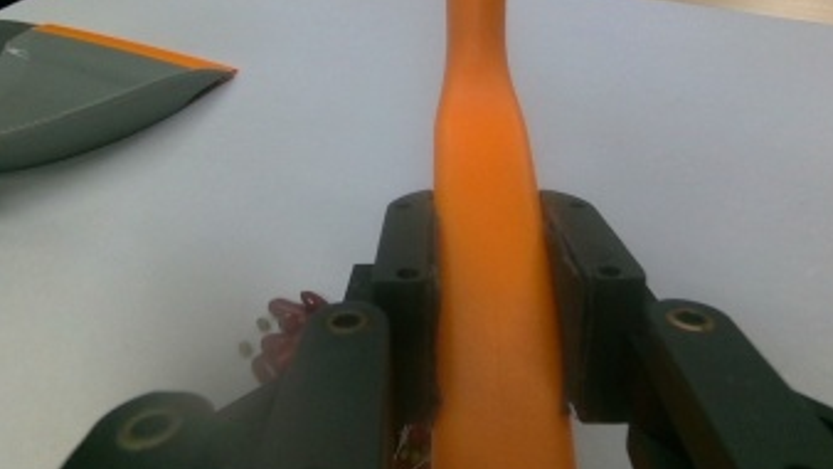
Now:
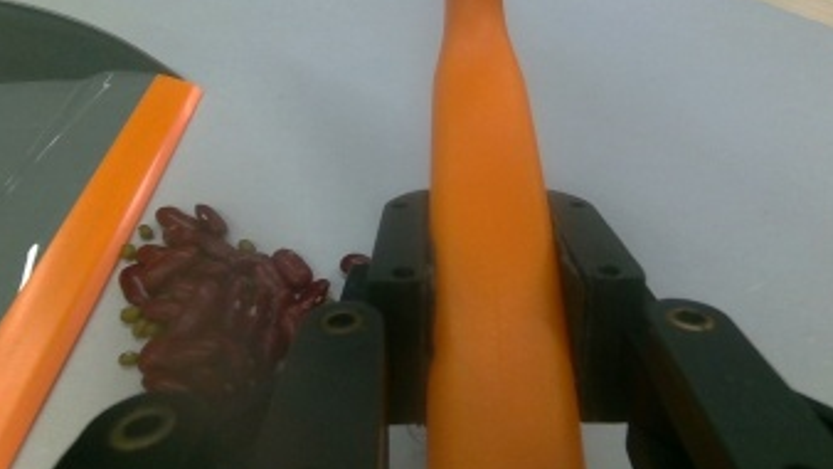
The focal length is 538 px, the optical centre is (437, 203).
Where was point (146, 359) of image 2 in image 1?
hidden
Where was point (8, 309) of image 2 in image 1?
hidden
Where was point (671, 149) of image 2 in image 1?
[696, 166]
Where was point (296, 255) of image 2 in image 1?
hidden
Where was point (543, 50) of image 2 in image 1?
[557, 100]
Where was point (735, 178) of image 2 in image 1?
[762, 182]
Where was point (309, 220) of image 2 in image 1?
hidden
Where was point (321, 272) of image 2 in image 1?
hidden
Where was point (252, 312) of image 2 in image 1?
hidden
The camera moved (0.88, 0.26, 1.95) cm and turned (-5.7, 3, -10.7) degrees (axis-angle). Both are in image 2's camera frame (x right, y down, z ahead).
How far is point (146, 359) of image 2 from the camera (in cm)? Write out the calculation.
In image 1: hidden, so can't triangulate
Estimated depth ≈ 13.9 cm
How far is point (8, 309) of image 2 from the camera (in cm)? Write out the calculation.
In image 1: hidden, so can't triangulate
Estimated depth ≈ 14.5 cm
